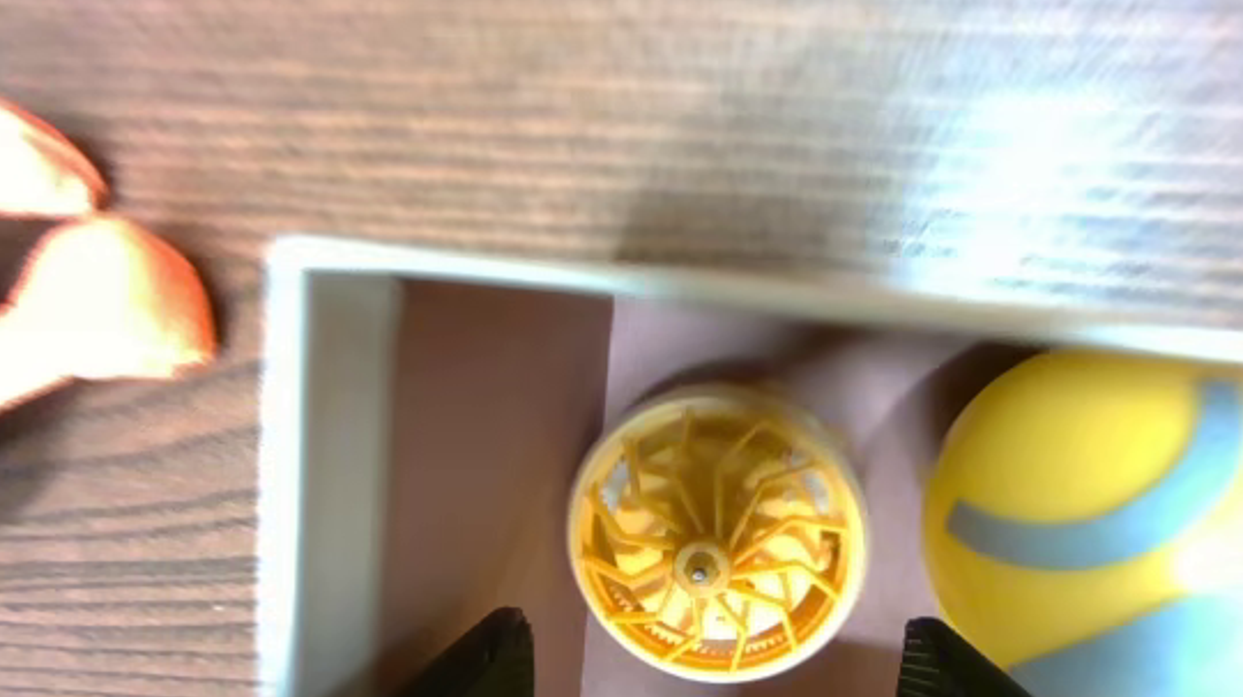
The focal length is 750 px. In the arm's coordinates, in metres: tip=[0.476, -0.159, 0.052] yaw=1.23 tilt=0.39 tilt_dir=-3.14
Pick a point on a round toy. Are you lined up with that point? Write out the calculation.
Round toy: at (714, 502)
Going straight down, the gripper lands at: (737, 572)
Error right in the image ~ -0.004 m
Error up in the image ~ 0.011 m
Image right, in the arm's axes = (cos(yaw), sin(yaw)) = (cos(1.23), sin(1.23)) = (0.334, 0.942)
Image up, in the arm's axes = (-sin(yaw), cos(yaw)) = (-0.942, 0.334)
Move = error right * image right + error up * image up = -0.004 * (0.334, 0.942) + 0.011 * (-0.942, 0.334) = (-0.012, 0.000) m
Target = tip + move = (0.476, -0.159) + (-0.012, 0.000) = (0.464, -0.159) m
Distance to move = sqrt((-0.012)**2 + 0.000**2) = 0.012 m
Lined up (within 0.02 m)? 0.012 < 0.02, so yes
